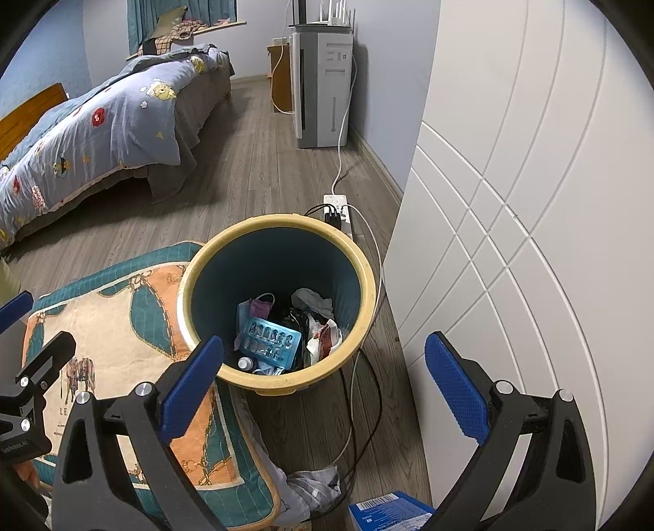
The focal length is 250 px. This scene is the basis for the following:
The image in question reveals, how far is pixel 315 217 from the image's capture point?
787 millimetres

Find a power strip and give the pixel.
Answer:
[340,207]

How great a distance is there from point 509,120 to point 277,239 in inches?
14.28

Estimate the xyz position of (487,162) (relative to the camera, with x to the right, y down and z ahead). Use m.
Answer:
(0.176, -0.112, 0.211)

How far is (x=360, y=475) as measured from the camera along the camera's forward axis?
14.03 inches

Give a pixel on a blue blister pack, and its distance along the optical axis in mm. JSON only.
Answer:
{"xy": [272, 341], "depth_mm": 404}

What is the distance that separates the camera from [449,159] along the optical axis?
0.280 m

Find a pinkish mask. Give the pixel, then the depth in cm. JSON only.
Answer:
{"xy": [260, 306], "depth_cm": 44.3}

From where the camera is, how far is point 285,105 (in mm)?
1435

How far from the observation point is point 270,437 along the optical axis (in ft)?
1.317

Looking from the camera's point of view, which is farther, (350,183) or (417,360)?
(350,183)

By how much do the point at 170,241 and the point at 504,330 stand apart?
2.899ft

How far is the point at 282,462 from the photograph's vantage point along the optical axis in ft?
1.217

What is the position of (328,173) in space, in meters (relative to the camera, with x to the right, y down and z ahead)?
(0.018, -0.372, 0.954)

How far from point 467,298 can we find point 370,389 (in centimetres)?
29.9

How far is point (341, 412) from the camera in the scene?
442mm

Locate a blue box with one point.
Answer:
[388, 511]

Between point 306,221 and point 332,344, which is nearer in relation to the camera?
point 306,221

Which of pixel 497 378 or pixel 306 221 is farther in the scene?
pixel 306 221

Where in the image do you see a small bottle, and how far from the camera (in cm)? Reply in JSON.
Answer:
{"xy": [245, 362], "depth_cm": 35.6}

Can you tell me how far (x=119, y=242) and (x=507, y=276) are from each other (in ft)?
3.592

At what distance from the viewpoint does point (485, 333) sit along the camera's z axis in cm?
24.4

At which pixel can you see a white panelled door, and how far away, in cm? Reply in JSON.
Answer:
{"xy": [511, 245], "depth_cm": 19.7}
